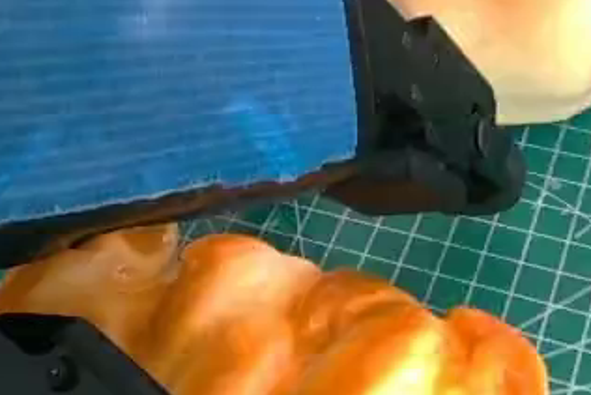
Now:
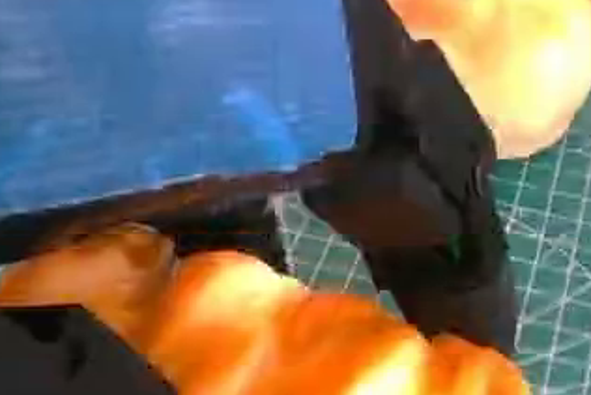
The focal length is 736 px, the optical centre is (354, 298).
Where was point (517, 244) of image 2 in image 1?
[548, 219]
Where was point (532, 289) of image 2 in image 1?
[562, 271]
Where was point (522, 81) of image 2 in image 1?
[556, 36]
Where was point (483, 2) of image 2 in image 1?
out of view
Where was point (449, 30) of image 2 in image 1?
out of view
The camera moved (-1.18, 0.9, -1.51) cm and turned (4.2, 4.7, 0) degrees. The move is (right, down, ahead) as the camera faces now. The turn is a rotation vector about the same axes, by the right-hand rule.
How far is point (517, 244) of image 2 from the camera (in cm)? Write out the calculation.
Match in image 1: (548, 219)
Lens distortion: small
Without the rotation = (548, 219) rotated by (-4.2, -4.7, 0) degrees = (484, 274)
Parallax in x = 484 - 517 = -33 px
Pixels from centre = 484 - 354 = 130 px
Depth = (focal length * move right - pixels from centre * move ahead) / parallax = (736 * (-1.18) - 130 * (-1.51)) / (-33) = (-868.48 - (-196.3)) / (-33) = -672.18 / (-33) = 20.4 cm
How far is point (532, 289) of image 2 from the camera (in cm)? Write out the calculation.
Match in image 1: (562, 271)
Lens distortion: small
Without the rotation = (562, 271) rotated by (-4.2, -4.7, 0) degrees = (498, 325)
Parallax in y = 325 - 289 = 36 px
Pixels from centre = 325 - 298 = 27 px
Depth = (focal length * move down - pixels from centre * move ahead) / parallax = (736 * 0.9 - 27 * (-1.51)) / 36 = (662.4 - (-40.77)) / 36 = 703.17 / 36 = 19.5 cm
